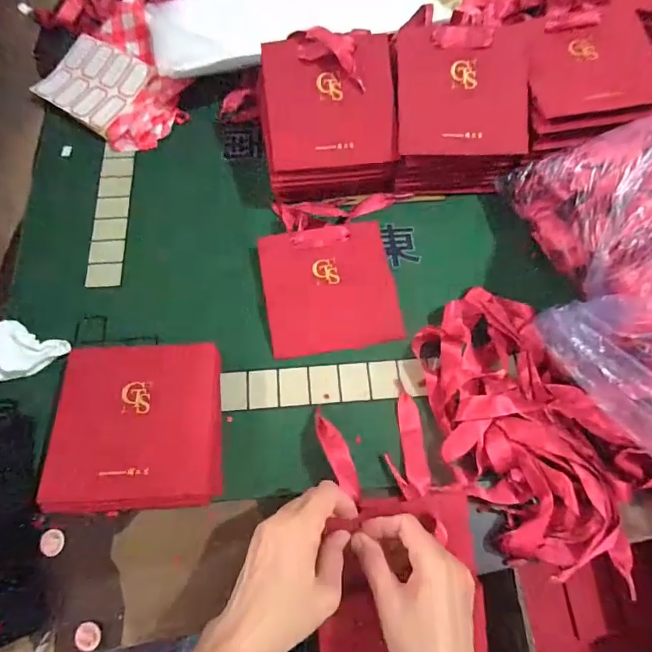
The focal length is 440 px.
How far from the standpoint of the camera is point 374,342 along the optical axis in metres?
0.47

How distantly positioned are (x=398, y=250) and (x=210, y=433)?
28.7 centimetres

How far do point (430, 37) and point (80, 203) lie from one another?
44.2 cm

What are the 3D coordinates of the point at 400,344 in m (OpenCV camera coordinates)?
(0.078, 0.019, 0.463)

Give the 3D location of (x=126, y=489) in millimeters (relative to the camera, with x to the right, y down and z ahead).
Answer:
(-172, 140, 381)

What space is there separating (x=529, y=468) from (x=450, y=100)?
0.39m

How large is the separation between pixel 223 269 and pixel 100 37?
0.37m

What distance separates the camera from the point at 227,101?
1.945 feet

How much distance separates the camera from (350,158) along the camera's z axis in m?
0.49

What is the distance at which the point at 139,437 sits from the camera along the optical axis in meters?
0.40

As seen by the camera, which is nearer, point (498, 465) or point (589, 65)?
point (498, 465)

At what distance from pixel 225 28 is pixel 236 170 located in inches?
8.49

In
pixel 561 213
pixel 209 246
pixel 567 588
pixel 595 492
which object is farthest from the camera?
pixel 567 588

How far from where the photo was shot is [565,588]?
638mm

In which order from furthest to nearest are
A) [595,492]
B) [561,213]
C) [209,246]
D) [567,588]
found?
1. [567,588]
2. [209,246]
3. [561,213]
4. [595,492]

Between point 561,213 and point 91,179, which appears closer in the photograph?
point 561,213

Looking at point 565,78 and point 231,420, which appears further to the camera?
point 565,78

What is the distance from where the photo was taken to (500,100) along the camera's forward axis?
1.567 ft

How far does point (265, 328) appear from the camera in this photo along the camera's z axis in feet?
1.57

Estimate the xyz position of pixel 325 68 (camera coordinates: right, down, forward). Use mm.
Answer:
(-1, -281, 482)

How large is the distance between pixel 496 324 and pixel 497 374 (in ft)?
0.18

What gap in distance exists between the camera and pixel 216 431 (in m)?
0.42

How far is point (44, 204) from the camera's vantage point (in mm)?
519
